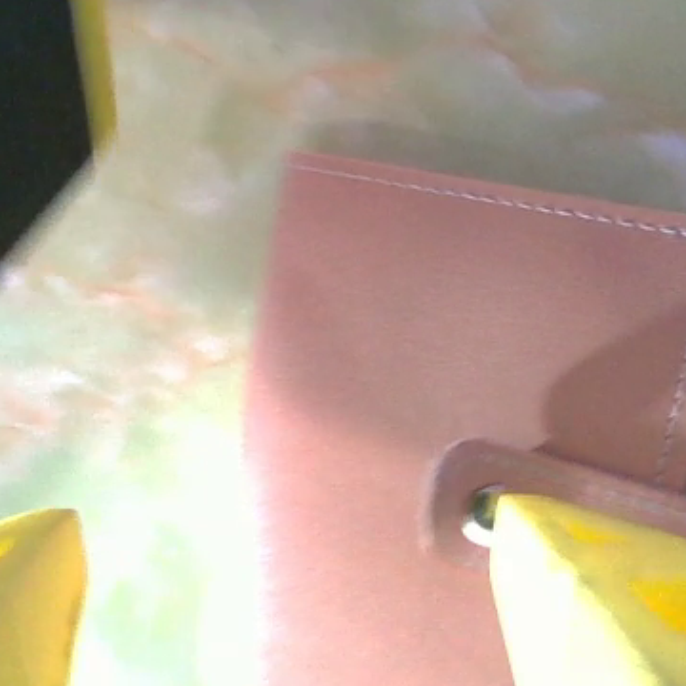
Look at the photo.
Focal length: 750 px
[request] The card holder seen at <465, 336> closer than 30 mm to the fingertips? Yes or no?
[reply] No
